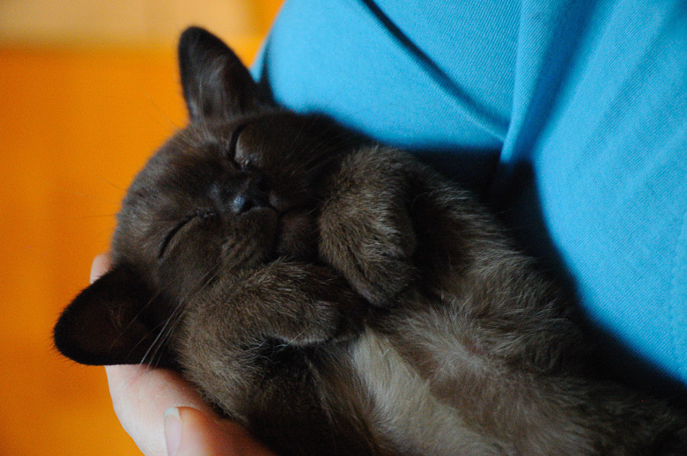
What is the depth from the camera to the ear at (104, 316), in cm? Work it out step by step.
Edges: (54, 344), (164, 344)
True size across the view ≈ 3.5 cm
Size in the image = 164 - 54 = 110 px
Focal length ≈ 1990 px
Depth = focal length × true size / size in the image = 1990 × 3.5 / 110 = 63.3 cm
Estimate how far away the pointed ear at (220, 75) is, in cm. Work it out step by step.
Edges: (196, 26), (219, 119)
True size across the view ≈ 3.1 cm
Size in the image = √((219 - 196)² + (119 - 26)²) = 96 px
Depth = focal length × true size / size in the image = 1990 × 3.1 / 96 = 64.3 cm
